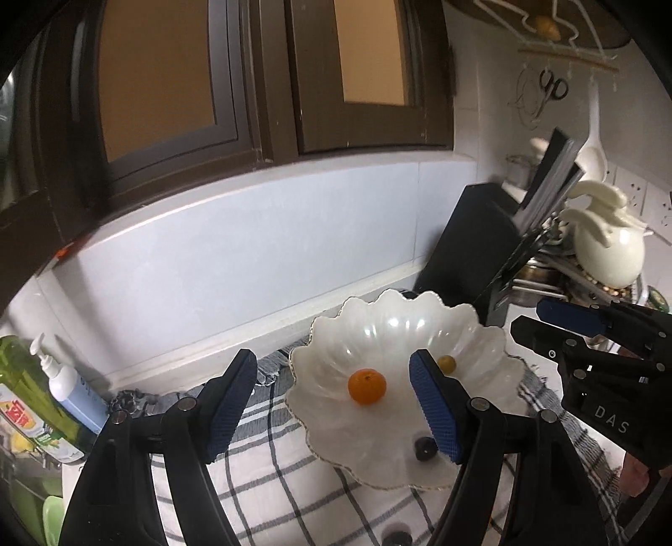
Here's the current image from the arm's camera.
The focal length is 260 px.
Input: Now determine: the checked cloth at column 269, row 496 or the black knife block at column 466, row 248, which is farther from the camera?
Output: the black knife block
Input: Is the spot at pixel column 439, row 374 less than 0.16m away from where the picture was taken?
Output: yes
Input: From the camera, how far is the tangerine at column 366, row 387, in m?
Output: 0.284m
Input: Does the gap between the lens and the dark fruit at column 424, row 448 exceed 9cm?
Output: yes
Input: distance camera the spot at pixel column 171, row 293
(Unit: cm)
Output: 28.1cm
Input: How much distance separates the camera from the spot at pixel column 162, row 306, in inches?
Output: 11.1in
